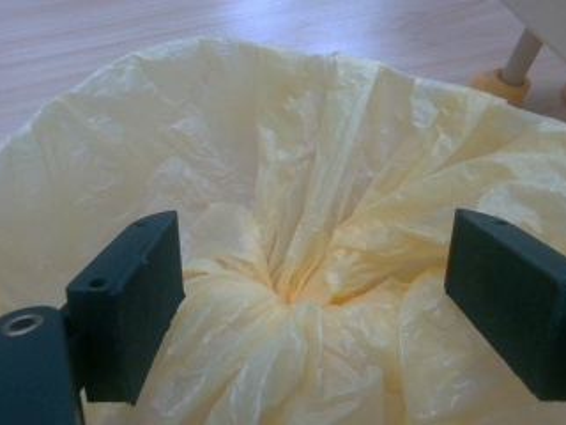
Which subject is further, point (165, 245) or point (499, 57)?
point (499, 57)

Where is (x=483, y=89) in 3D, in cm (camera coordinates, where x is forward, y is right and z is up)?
(24.6, 12.8, 7.8)

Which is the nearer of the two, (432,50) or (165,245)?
(165,245)

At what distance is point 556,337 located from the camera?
6.9 centimetres

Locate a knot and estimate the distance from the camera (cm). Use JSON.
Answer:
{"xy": [289, 287], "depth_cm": 16.7}

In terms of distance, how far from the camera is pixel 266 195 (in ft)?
0.575

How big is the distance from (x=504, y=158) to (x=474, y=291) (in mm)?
42

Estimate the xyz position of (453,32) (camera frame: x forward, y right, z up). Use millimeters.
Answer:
(327, 145, 153)

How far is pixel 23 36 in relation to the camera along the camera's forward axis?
11.47 inches

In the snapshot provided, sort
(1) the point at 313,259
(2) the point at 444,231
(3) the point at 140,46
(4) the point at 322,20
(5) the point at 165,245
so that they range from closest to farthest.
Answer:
(5) the point at 165,245
(2) the point at 444,231
(1) the point at 313,259
(3) the point at 140,46
(4) the point at 322,20

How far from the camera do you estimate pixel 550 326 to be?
7.0 centimetres

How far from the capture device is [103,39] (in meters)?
0.294

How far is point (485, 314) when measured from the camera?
88mm

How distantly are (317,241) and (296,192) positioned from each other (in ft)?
0.078

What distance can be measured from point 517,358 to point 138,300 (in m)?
0.077

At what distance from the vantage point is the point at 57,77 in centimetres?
26.2

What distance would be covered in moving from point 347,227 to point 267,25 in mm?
229

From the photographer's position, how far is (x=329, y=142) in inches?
6.16
